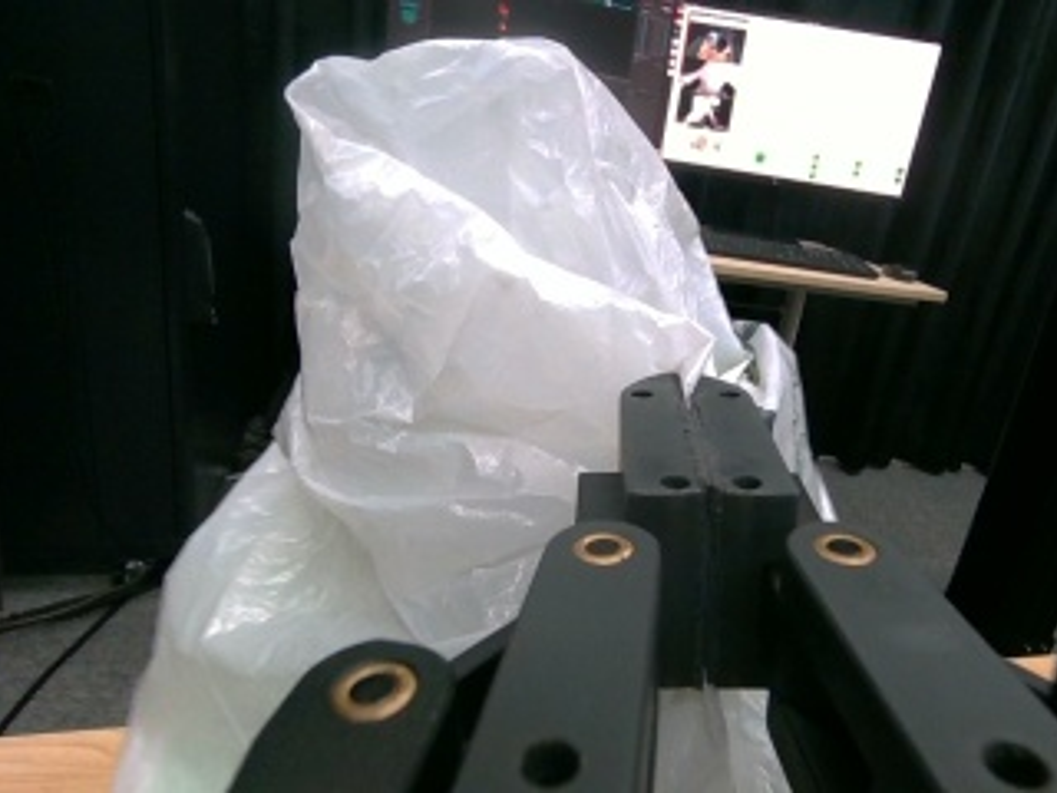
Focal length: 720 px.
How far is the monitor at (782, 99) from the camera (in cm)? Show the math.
True span ≈ 58.7 cm
Opposite edges: (667, 81), (918, 121)
Span in pixels = √((918 - 667)² + (121 - 81)²) = 254 px
Distance from the camera = focal length · true span / span in pixels = 720 · 58.7 / 254 = 166.4 cm
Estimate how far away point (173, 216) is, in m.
1.140
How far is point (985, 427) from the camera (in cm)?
250.4
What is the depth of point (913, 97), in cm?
163.0
